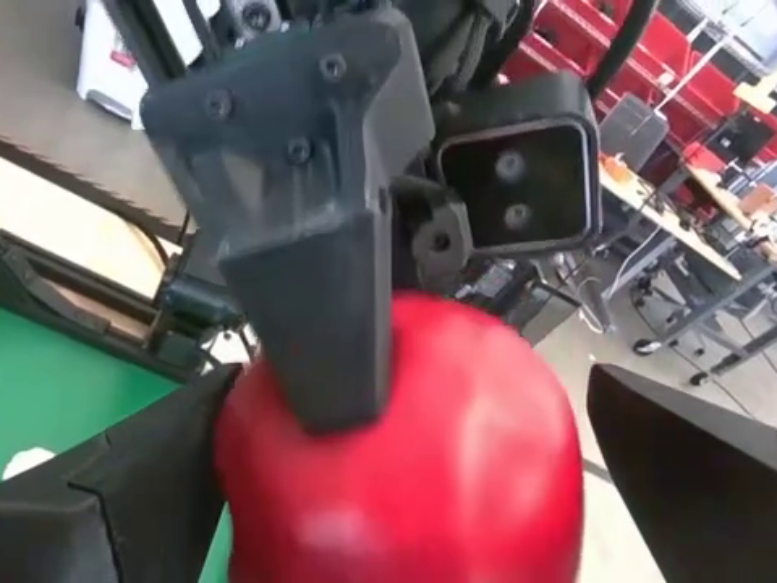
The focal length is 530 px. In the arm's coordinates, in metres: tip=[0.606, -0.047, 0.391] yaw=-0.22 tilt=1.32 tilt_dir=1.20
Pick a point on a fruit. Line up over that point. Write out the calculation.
Fruit: at (462, 438)
Going straight down, the gripper lands: below the picture
Offset right in the picture ≈ -0.005 m
Offset up in the picture ≈ -0.026 m, ignoring height (the point only appears above the landing spot because of the viewpoint)
Picture right, in the arm's axes = (cos(yaw), sin(yaw)) = (cos(-0.22), sin(-0.22)) = (0.976, -0.218)
Picture up, in the arm's axes = (-sin(yaw), cos(yaw)) = (0.218, 0.976)
Move = offset right × picture right + offset up × picture up = -0.005 × (0.976, -0.218) + (-0.026) × (0.218, 0.976) = (-0.011, -0.024) m
Goal = tip + move = (0.606, -0.047) + (-0.011, -0.024) = (0.595, -0.071) m
Distance to move = √((-0.011)² + (-0.024)²) = 0.026 m
Lined up before moving (within 0.02 m)? 0.026 ≥ 0.02, so no
